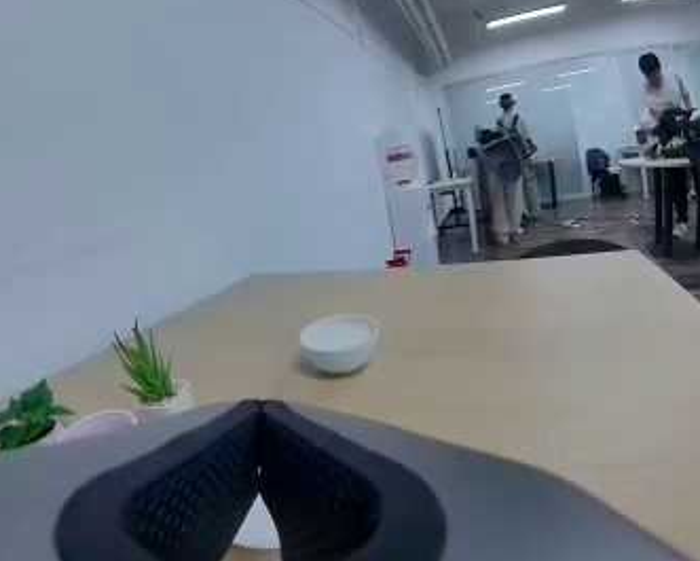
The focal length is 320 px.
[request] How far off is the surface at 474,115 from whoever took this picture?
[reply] Maybe 459.4 centimetres.
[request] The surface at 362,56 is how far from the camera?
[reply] Its depth is about 241.5 centimetres.
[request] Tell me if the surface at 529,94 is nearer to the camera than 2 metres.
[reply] nope
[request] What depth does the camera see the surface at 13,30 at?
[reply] It's about 32.9 centimetres away.
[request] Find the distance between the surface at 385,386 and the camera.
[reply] About 37.7 centimetres from the camera.
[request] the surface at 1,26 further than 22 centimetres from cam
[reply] yep
